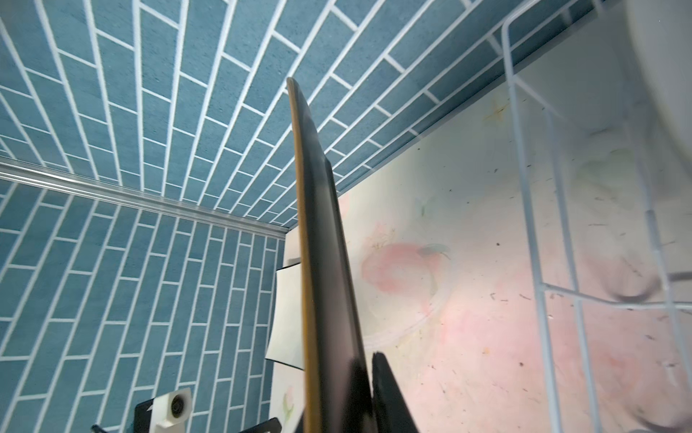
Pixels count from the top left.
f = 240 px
- Quick one: pixel <438, 108> nearer the lens than pixel <66, 161>? Answer in JSON.
- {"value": true}
- Quick one: pixel <322, 126> nearer the lens than pixel <409, 56>? Answer in JSON.
- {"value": false}
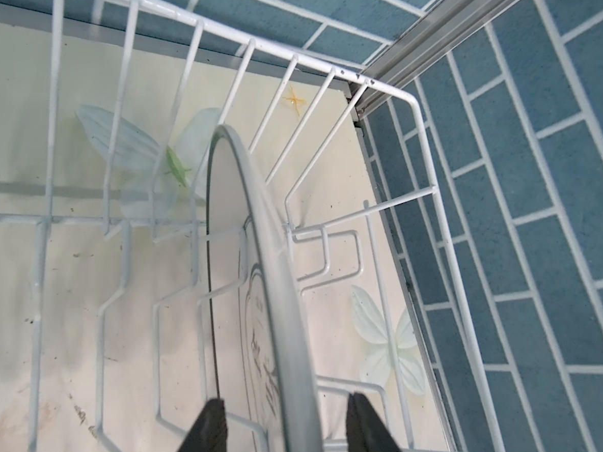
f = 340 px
- Quick one: pixel <402, 279> nearer the lens than pixel <316, 332>? Answer in JSON.
- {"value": false}
- Quick one: pixel <590, 302> nearer the lens than pixel <462, 273>? Answer in JSON.
- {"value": true}
